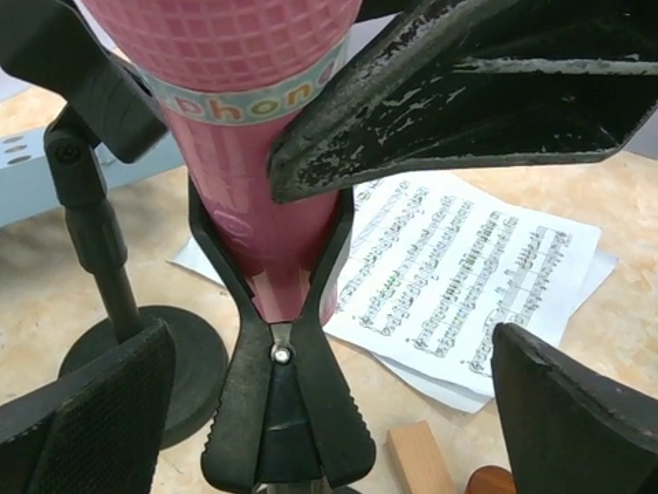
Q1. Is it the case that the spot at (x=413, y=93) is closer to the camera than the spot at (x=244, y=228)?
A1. yes

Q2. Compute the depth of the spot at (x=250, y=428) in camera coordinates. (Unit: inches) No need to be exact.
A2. 5

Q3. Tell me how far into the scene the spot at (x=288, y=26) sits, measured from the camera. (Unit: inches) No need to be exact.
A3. 3

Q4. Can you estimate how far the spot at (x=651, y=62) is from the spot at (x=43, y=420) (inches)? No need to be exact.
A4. 5

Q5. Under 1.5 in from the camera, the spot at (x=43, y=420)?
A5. no

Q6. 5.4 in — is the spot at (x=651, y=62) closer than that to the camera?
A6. yes

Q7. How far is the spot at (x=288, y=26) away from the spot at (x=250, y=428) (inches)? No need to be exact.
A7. 3

